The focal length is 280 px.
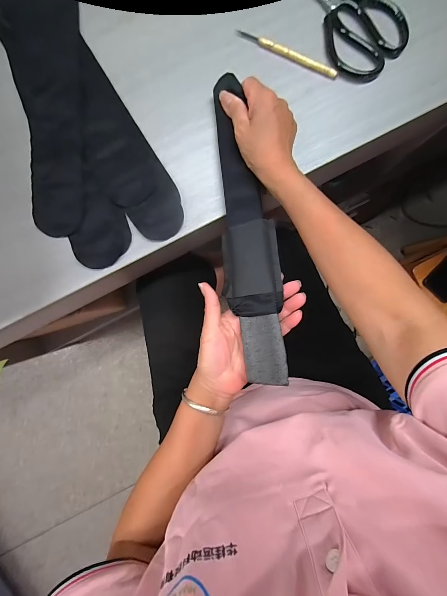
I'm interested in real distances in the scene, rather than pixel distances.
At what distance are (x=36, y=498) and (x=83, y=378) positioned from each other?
1.629 ft

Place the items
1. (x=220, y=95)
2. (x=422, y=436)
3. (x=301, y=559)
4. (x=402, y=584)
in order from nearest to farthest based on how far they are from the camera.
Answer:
1. (x=402, y=584)
2. (x=301, y=559)
3. (x=422, y=436)
4. (x=220, y=95)

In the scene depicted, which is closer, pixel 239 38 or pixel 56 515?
pixel 239 38

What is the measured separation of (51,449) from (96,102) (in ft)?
3.979

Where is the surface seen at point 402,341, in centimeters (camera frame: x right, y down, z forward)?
(17.2, 4.1, 27.4)

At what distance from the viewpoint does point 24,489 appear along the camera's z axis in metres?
1.097

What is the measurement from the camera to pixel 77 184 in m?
0.371

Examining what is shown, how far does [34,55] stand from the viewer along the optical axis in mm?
365

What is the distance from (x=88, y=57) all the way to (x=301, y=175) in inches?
12.71

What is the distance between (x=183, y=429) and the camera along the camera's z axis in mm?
334

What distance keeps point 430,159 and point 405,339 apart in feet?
3.595

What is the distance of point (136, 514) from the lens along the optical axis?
31.9 cm

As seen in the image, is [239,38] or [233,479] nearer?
[233,479]

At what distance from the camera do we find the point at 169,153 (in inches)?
14.96

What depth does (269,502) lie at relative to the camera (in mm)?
235

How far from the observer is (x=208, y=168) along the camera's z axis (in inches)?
15.00

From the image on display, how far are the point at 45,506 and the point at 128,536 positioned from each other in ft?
3.623

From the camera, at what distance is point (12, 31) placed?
0.369 meters

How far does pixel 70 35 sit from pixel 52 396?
1123 millimetres

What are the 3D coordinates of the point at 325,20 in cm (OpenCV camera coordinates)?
(13.6, -37.1, 38.0)

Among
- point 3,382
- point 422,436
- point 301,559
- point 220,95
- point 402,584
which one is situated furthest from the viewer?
point 3,382

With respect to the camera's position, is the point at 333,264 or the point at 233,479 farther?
the point at 333,264

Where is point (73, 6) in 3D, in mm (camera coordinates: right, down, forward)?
(-200, -390, 380)
